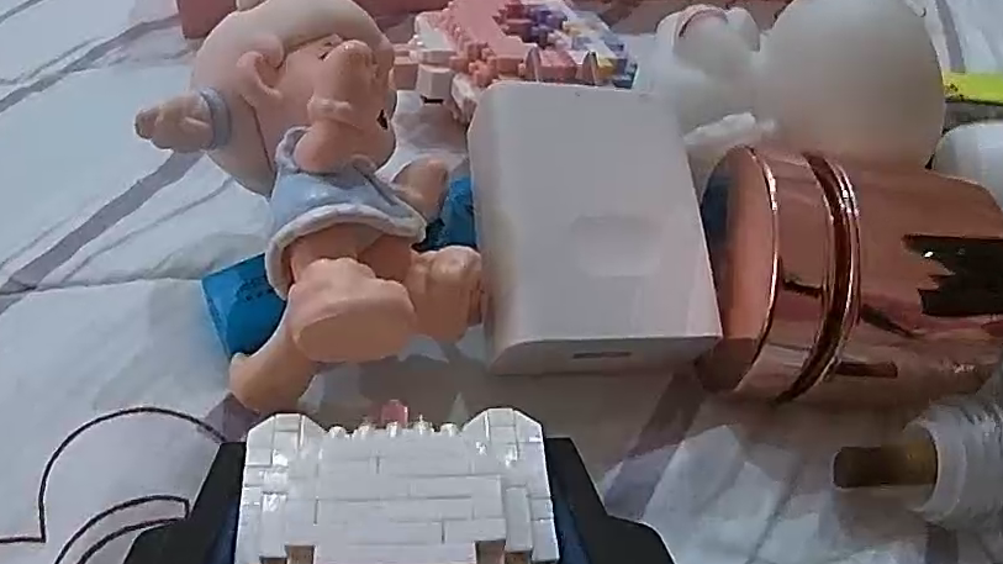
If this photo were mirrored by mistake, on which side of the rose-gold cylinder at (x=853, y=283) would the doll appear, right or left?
right

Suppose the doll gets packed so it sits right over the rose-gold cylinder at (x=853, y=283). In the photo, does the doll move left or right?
right

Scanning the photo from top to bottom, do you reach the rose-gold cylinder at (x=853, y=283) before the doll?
no

